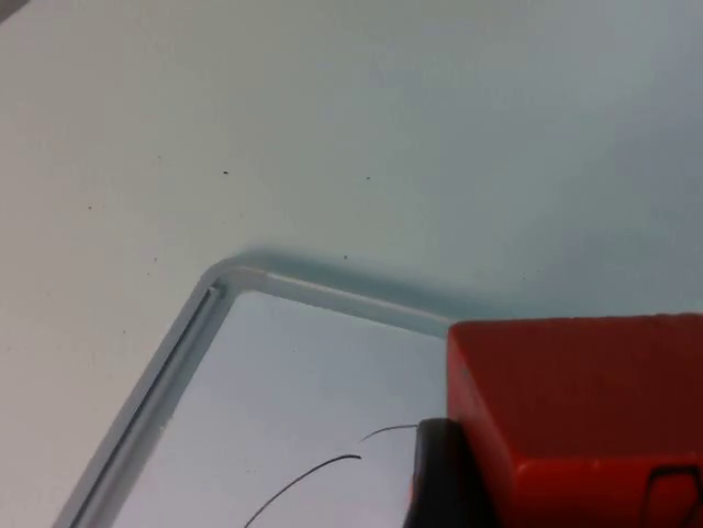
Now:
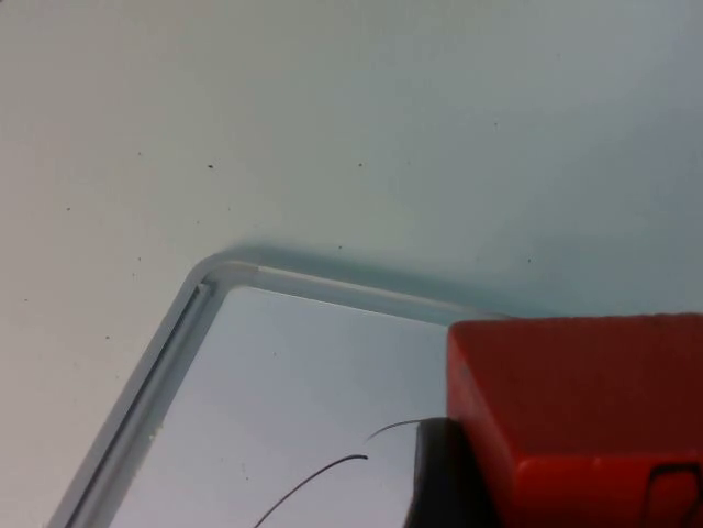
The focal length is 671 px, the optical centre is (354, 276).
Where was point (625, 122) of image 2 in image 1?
[626, 144]
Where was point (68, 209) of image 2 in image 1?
[89, 212]
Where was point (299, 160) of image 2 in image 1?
[310, 171]
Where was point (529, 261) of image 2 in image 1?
[525, 276]
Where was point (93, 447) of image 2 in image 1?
[106, 438]
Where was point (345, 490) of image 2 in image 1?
[339, 487]
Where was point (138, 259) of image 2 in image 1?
[154, 261]
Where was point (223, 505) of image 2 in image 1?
[224, 497]
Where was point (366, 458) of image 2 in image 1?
[359, 458]
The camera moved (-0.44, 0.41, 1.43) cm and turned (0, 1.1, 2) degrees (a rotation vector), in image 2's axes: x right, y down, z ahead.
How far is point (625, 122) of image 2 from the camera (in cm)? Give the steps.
Same point in image 1: (626, 144)
Lens distortion: small
With the camera's turn undone = (626, 144) rotated by (0, -1.1, -2) degrees = (606, 136)
Disparity in x = 606 − 625 = -19 px
Pixels from centre = 606 − 354 = 252 px
Depth = (focal length × move right − pixels from centre × move ahead) / disparity = (671 × (-0.44) − 252 × 1.43) / (-19) = (-295.24 − 360.36) / (-19) = -655.6 / (-19) = 34.5 cm
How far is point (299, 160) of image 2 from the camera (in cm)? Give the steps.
Same point in image 1: (310, 171)
Lens distortion: small
With the camera's turn undone = (310, 171) rotated by (0, -1.1, -2) degrees = (293, 173)
Disparity in y = 173 − 160 = 13 px
Pixels from centre = 173 − 276 = -103 px
Depth = (focal length × move down − pixels from centre × move ahead) / disparity = (671 × 0.41 − (-103) × 1.43) / 13 = (275.11 − (-147.29)) / 13 = 422.4 / 13 = 32.5 cm
